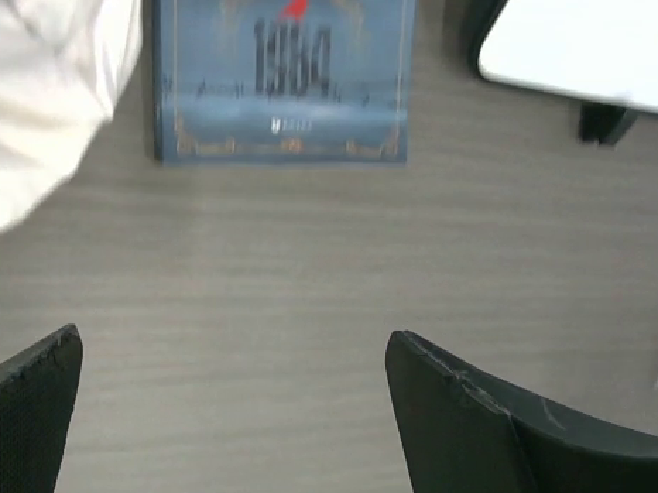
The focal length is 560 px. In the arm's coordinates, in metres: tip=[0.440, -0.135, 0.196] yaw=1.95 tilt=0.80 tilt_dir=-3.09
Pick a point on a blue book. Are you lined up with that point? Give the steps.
Blue book: at (283, 24)
Spot straight below the gripper: (141, 266)
Gap right in the picture ≈ 0.074 m
Gap up in the picture ≈ 0.132 m
Picture right, in the arm's axes = (cos(yaw), sin(yaw)) = (cos(1.95), sin(1.95)) = (-0.370, 0.929)
Picture up, in the arm's axes = (-sin(yaw), cos(yaw)) = (-0.929, -0.370)
Move = gap right * picture right + gap up * picture up = 0.074 * (-0.370, 0.929) + 0.132 * (-0.929, -0.370) = (-0.150, 0.020) m
Target = tip + move = (0.440, -0.135) + (-0.150, 0.020) = (0.290, -0.115) m
Distance to move = sqrt((-0.150)^2 + 0.020^2) = 0.151 m
Lined up (within 0.02 m)? 0.151 >= 0.02, so no
